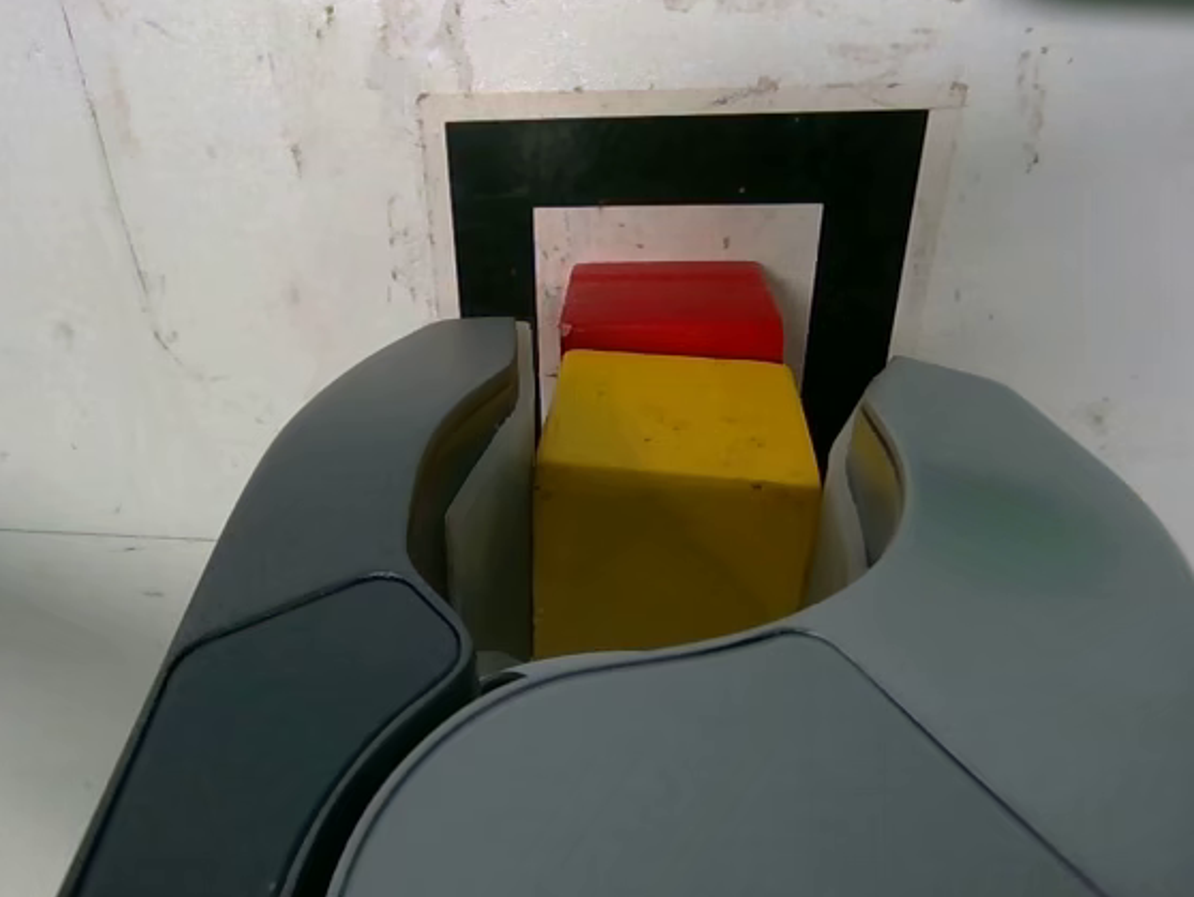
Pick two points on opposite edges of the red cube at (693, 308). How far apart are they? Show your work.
True span ≈ 4.1 cm
Edge pixels: (562, 302), (780, 313)
Span in the image = sqrt((780 - 562)^2 + (313 - 302)^2) = 218 px
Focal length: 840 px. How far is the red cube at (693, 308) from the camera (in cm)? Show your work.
Depth = focal length * true span / span in the image = 840 * 4.1 / 218 = 15.8 cm
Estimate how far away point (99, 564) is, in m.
0.249
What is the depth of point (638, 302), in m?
0.161
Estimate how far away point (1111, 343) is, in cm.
17.7
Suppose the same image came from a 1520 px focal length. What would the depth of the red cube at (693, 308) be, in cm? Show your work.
Depth = focal length * true span / span in the image = 1520 * 4.1 / 218 = 28.6 cm
